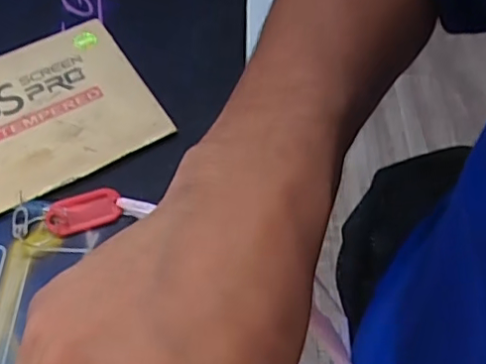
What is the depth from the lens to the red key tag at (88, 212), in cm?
35.1
